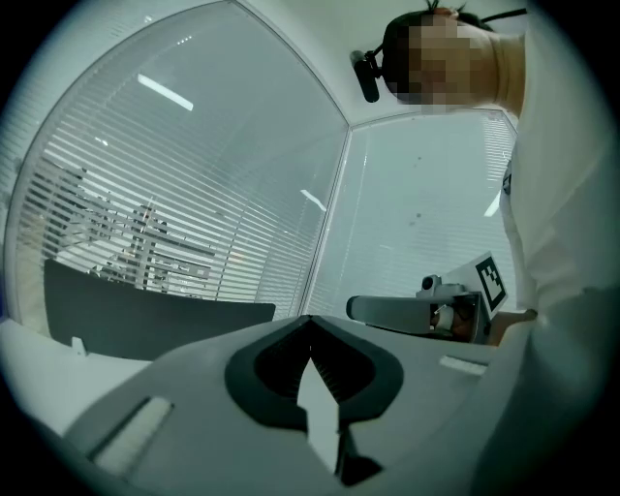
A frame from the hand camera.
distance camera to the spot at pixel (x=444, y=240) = 47.2 cm
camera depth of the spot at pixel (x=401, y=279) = 54.8 cm
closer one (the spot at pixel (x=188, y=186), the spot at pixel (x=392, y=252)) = The spot at pixel (x=188, y=186)
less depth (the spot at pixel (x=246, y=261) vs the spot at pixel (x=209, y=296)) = The spot at pixel (x=209, y=296)
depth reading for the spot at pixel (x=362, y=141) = 87.2 cm
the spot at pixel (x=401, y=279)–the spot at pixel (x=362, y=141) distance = 93.5 cm
